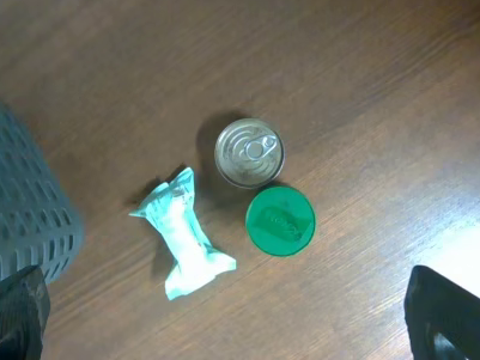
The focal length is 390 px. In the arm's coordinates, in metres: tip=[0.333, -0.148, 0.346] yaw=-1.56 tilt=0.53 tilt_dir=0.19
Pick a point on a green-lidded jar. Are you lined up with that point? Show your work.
Green-lidded jar: at (281, 220)
Spot straight below the gripper: (259, 207)
Offset right in the image: about 0.021 m
Offset up in the image: about -0.012 m
Image right, in the arm's axes = (cos(yaw), sin(yaw)) = (cos(-1.56), sin(-1.56)) = (0.011, -1.000)
Image up, in the arm's axes = (-sin(yaw), cos(yaw)) = (1.000, 0.011)
Move = offset right * image right + offset up * image up = 0.021 * (0.011, -1.000) + (-0.012) * (1.000, 0.011) = (-0.012, -0.021) m
New position = tip + move = (0.333, -0.148) + (-0.012, -0.021) = (0.321, -0.169) m
Length of the move = sqrt((-0.012)^2 + (-0.021)^2) = 0.024 m
Lined up (within 0.02 m)? 0.024 >= 0.02, so no
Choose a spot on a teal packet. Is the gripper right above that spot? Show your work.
Teal packet: at (166, 211)
Spot straight below the gripper: (259, 207)
Offset right in the image: about -0.101 m
Offset up in the image: about -0.009 m
Image right, in the arm's axes = (cos(yaw), sin(yaw)) = (cos(-1.56), sin(-1.56)) = (0.011, -1.000)
Image up, in the arm's axes = (-sin(yaw), cos(yaw)) = (1.000, 0.011)
Move = offset right * image right + offset up * image up = -0.101 * (0.011, -1.000) + (-0.009) * (1.000, 0.011) = (-0.010, 0.101) m
New position = tip + move = (0.333, -0.148) + (-0.010, 0.101) = (0.323, -0.047) m
Length of the move = sqrt((-0.010)^2 + 0.101^2) = 0.101 m
Lined up (within 0.02 m)? 0.101 >= 0.02, so no
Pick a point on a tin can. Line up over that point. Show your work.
Tin can: at (249, 152)
Spot straight below the gripper: (259, 207)
Offset right in the image: about -0.012 m
Offset up in the image: about 0.055 m
Image right, in the arm's axes = (cos(yaw), sin(yaw)) = (cos(-1.56), sin(-1.56)) = (0.011, -1.000)
Image up, in the arm's axes = (-sin(yaw), cos(yaw)) = (1.000, 0.011)
Move = offset right * image right + offset up * image up = -0.012 * (0.011, -1.000) + 0.055 * (1.000, 0.011) = (0.055, 0.013) m
New position = tip + move = (0.333, -0.148) + (0.055, 0.013) = (0.388, -0.135) m
Length of the move = sqrt(0.055^2 + 0.013^2) = 0.057 m
Already lined up (within 0.02 m)? 0.057 >= 0.02, so no
